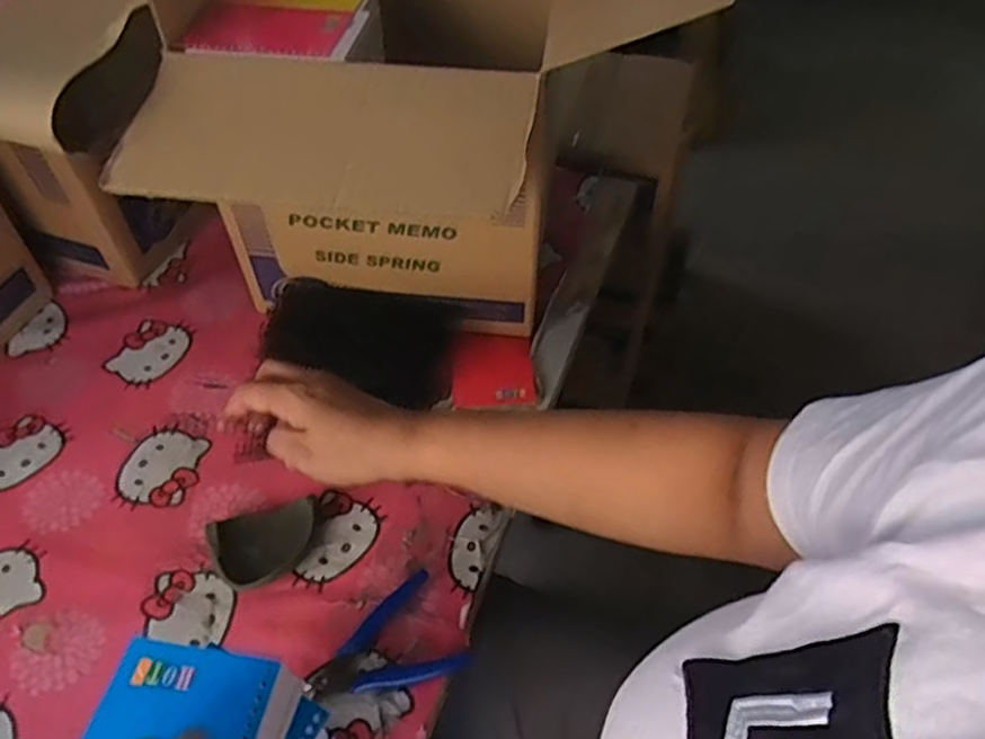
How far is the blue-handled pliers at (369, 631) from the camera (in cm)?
55.4
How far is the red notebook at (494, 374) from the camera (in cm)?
73.1
